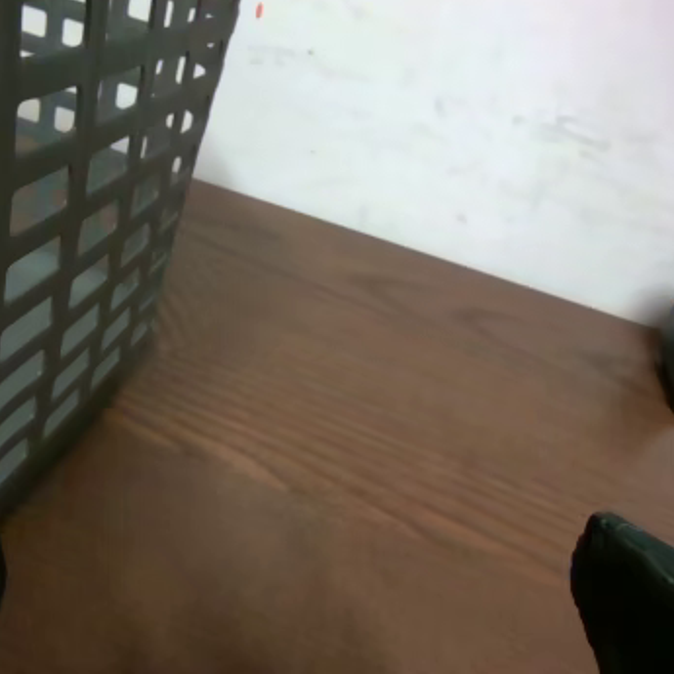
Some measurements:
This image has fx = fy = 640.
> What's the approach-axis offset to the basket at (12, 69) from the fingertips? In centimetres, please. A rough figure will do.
approx. 8 centimetres
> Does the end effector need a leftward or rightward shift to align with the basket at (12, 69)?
left
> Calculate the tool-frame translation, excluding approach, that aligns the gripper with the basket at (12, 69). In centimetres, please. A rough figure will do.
left by 6 centimetres; up by 6 centimetres
